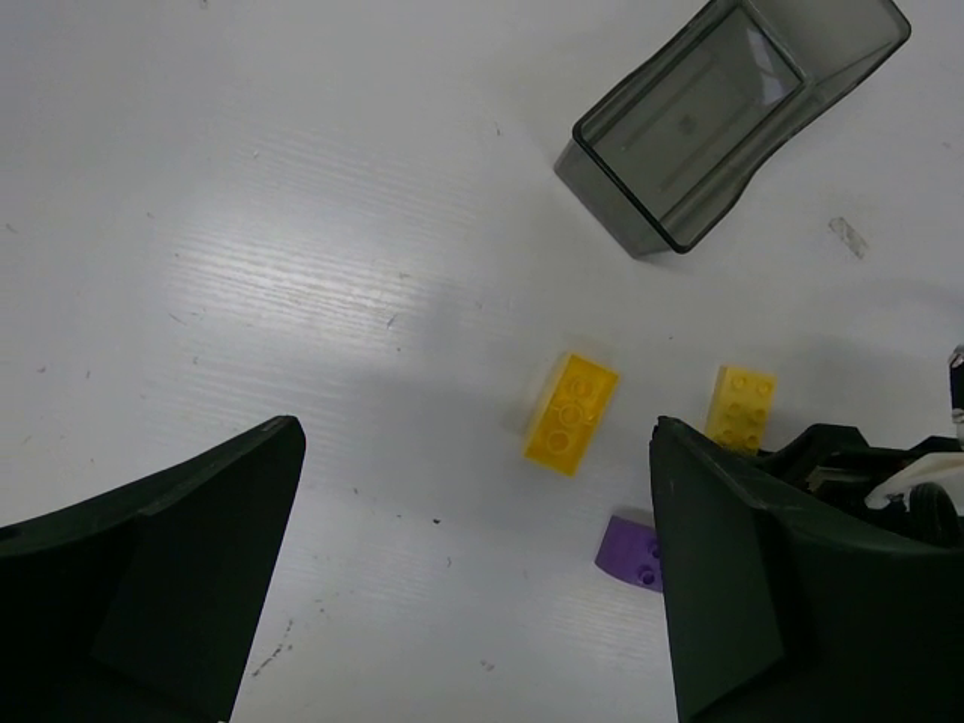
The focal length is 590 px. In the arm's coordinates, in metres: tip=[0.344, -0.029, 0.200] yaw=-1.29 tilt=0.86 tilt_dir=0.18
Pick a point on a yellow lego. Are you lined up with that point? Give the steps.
Yellow lego: pixel (567, 420)
Spot straight below the gripper: (433, 385)
Gap right in the image ≈ 0.072 m
Gap up in the image ≈ -0.018 m
Image right, in the arm's axes = (cos(yaw), sin(yaw)) = (cos(-1.29), sin(-1.29)) = (0.277, -0.961)
Image up, in the arm's axes = (-sin(yaw), cos(yaw)) = (0.961, 0.277)
Move = gap right · image right + gap up · image up = 0.072 · (0.277, -0.961) + (-0.018) · (0.961, 0.277) = (0.003, -0.074) m
Goal = tip + move = (0.344, -0.029) + (0.003, -0.074) = (0.347, -0.103) m
Distance to move = √(0.003² + (-0.074)²) = 0.074 m
Lined up (within 0.02 m)? 0.074 ≥ 0.02, so no
